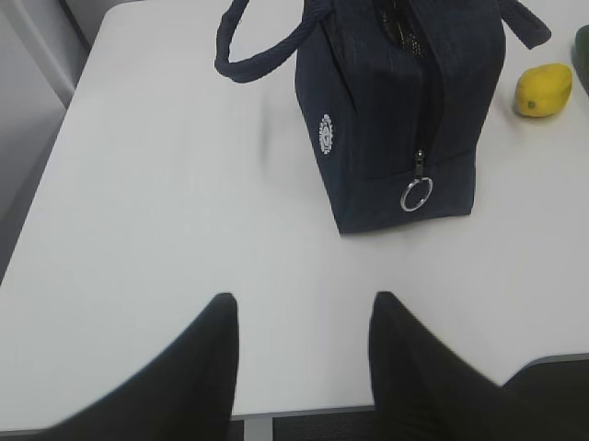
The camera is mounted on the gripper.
Prompt: Say the depth of the spot at column 352, row 165. Roughly is fine.
Response: 28 cm

Prompt: How far apart are the spot at column 352, row 165 and the spot at column 429, row 152 in real space, point to point? Roughly is fine.
Response: 5 cm

Prompt: I'd like to know the distance between the spot at column 440, row 150 and the spot at column 151, row 65. Roughly is fine.
Response: 34 cm

Prompt: What is the distance between the camera and the spot at column 271, row 225? Roughly is fine.
Response: 34 cm

Prompt: Depth of the spot at column 84, row 407 from the viewer? Roughly is fine.
Response: 28 cm

